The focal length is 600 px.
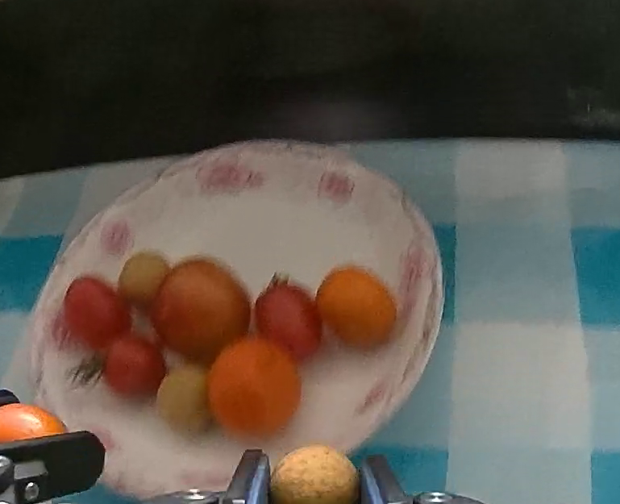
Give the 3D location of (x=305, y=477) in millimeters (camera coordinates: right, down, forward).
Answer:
(-1, 50, 128)

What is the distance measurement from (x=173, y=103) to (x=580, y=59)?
209 millimetres

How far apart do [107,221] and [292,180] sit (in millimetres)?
94

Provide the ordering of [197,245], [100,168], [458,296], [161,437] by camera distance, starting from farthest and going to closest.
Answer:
[100,168] > [197,245] > [458,296] > [161,437]

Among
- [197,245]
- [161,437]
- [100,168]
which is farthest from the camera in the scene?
[100,168]

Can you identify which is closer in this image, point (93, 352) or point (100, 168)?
point (93, 352)

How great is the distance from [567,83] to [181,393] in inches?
8.92

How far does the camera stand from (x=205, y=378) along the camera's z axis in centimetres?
22.6

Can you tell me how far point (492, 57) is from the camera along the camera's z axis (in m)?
0.264

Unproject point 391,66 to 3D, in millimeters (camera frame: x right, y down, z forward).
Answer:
(39, -90, 278)

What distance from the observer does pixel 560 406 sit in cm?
21.6

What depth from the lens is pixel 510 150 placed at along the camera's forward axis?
0.974ft

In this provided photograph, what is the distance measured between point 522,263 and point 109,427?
0.195m

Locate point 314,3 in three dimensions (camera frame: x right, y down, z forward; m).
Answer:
(0.002, -0.112, 0.254)

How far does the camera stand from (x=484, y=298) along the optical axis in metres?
0.254

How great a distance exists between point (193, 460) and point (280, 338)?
0.194 ft

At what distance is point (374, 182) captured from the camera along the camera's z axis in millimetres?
269

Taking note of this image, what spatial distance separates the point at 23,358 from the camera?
28.2 centimetres

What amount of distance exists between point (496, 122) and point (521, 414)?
0.151 m

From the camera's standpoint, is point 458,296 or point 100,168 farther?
point 100,168

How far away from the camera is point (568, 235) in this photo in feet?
0.871

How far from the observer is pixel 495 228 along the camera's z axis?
0.277 metres

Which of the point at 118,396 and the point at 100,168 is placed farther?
the point at 100,168
